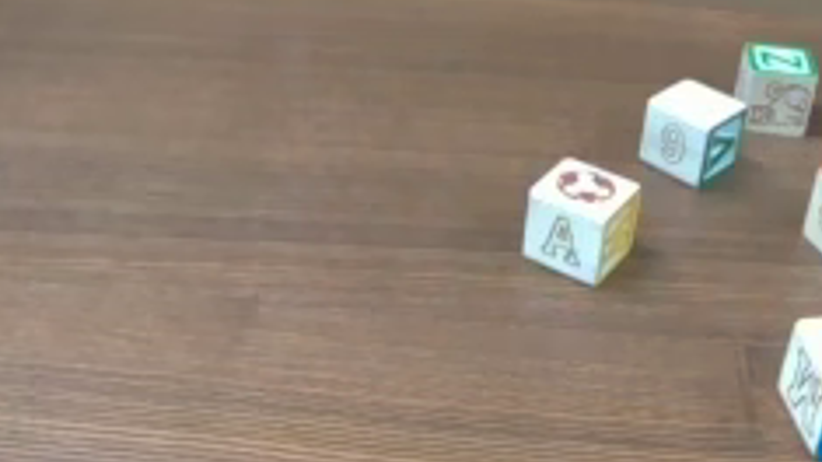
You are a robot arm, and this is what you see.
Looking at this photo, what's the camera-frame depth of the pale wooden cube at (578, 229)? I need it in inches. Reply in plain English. The pale wooden cube at (578, 229) has a depth from the camera of 15.6 inches.
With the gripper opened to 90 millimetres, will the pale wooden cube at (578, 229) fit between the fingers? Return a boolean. true
